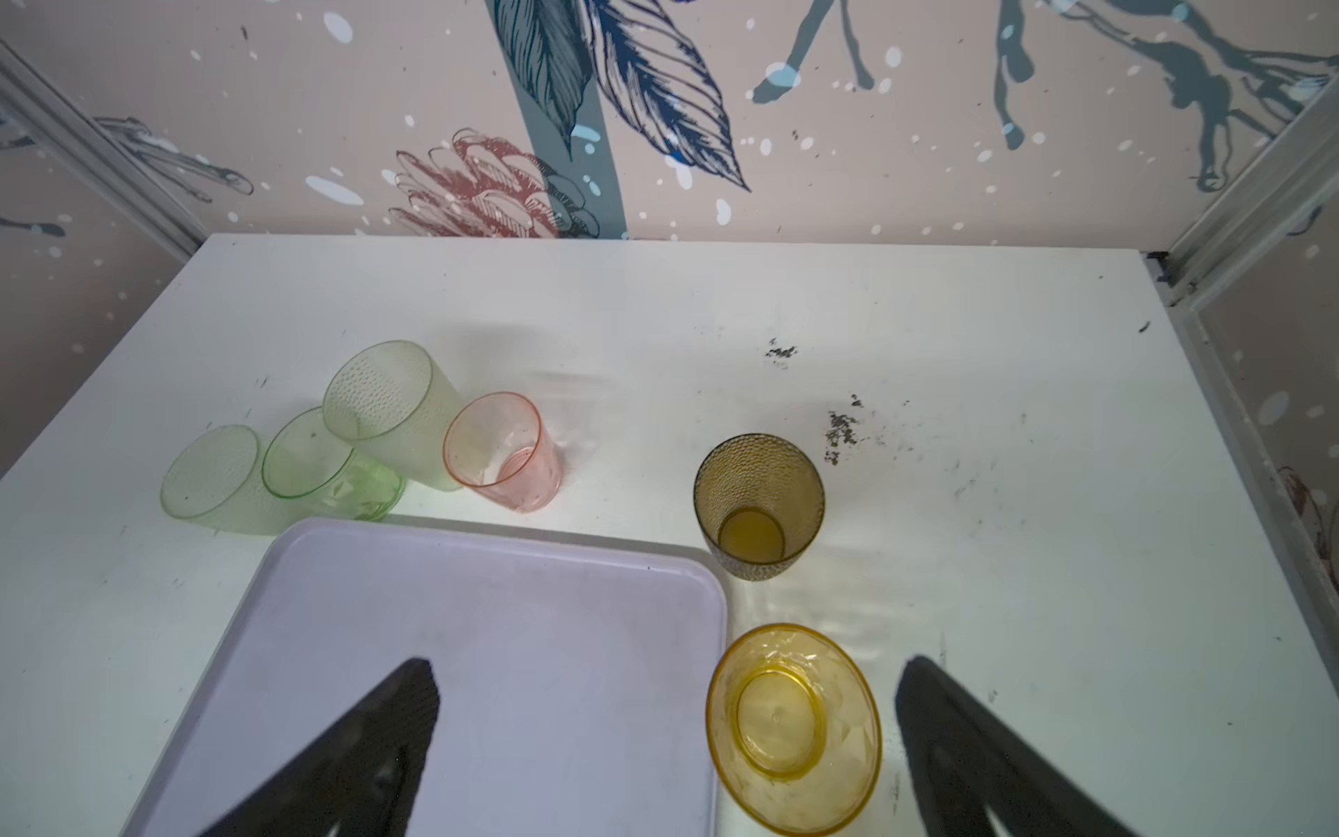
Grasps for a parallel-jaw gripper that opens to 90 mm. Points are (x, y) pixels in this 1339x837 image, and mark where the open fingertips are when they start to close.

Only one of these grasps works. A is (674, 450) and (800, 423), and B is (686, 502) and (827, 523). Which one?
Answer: B

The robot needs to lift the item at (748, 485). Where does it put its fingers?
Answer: [[686, 501], [828, 525]]

